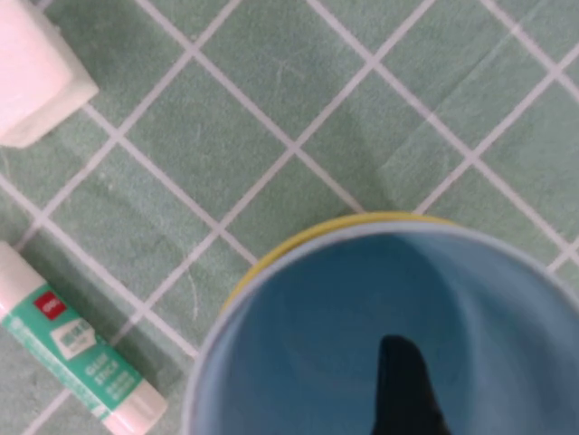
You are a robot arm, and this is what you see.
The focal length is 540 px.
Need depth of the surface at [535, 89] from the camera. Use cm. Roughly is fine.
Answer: ~20 cm
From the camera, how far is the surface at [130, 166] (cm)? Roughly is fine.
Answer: ~21 cm
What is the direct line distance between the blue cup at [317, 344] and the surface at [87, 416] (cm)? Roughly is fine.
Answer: ~10 cm
